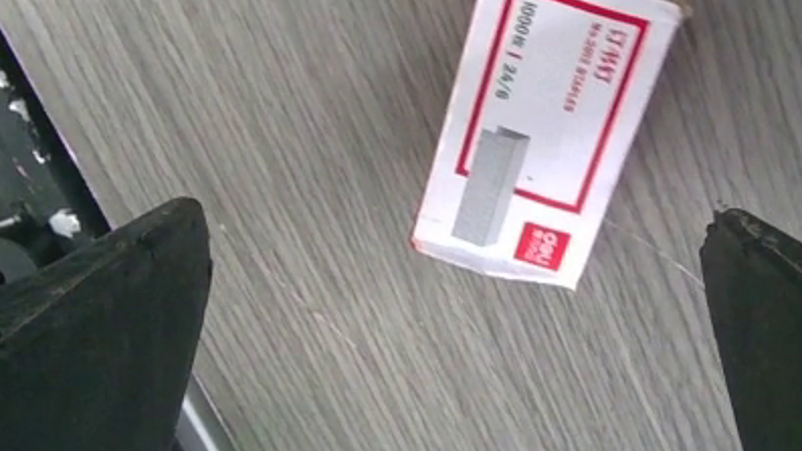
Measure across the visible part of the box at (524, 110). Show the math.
Real size: about 3.6 cm
Edge pixels: (453, 90), (632, 142)
Apparent size = sqrt((632 - 453)^2 + (142 - 90)^2) = 186 px
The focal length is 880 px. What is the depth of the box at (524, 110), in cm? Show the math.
Depth = focal length * real size / apparent size = 880 * 3.6 / 186 = 17.0 cm
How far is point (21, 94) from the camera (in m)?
0.21
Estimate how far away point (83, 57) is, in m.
0.20
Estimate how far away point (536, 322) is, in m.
0.21
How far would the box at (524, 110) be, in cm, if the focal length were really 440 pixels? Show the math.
Depth = focal length * real size / apparent size = 440 * 3.6 / 186 = 8.5 cm
